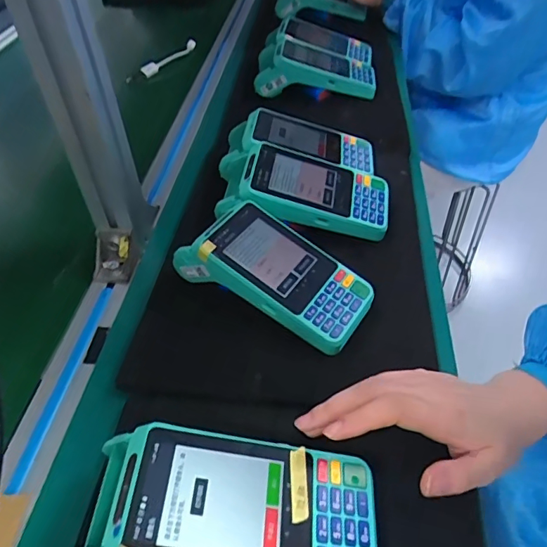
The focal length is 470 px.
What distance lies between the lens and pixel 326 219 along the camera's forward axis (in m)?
0.464

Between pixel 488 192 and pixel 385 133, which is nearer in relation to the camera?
pixel 385 133

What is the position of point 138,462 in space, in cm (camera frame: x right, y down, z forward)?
(-7.7, 10.8, 26.8)

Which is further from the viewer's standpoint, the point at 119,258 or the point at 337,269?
the point at 119,258

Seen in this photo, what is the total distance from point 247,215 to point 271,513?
248 mm

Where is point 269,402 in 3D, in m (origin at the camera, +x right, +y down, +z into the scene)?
(-0.003, 0.099, 0.359)

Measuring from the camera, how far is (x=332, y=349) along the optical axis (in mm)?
377

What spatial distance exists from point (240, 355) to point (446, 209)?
976 millimetres

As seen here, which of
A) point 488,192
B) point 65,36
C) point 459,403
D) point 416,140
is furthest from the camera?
point 488,192

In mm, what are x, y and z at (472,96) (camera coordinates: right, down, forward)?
(374, -332, 881)

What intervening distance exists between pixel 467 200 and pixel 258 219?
882 mm

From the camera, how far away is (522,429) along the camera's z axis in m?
0.310

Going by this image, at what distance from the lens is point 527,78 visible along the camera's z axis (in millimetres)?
846

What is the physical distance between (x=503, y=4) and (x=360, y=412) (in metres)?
0.725

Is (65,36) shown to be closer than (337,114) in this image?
Yes

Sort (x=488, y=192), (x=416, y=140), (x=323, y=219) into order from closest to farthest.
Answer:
(x=323, y=219), (x=416, y=140), (x=488, y=192)

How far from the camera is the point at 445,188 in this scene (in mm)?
1082

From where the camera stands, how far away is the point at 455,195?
113.6cm

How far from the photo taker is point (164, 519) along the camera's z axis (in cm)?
25.3

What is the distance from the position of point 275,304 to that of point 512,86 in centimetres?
73.4

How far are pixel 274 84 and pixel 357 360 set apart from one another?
1.597ft

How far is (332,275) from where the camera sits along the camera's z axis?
40.6 cm

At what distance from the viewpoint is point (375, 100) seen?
70.7cm
